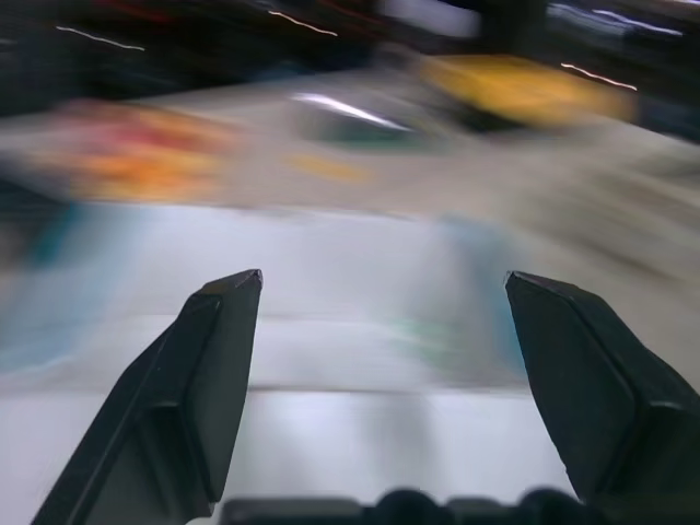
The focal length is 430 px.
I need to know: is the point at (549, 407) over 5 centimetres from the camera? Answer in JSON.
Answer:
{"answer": true}
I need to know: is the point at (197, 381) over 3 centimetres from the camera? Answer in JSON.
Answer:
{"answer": true}
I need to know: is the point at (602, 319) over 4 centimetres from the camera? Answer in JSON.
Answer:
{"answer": true}
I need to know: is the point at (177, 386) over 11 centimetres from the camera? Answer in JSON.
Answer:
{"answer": false}
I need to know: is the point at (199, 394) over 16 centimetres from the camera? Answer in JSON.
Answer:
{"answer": false}
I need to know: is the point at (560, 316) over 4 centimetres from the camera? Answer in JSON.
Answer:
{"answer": true}
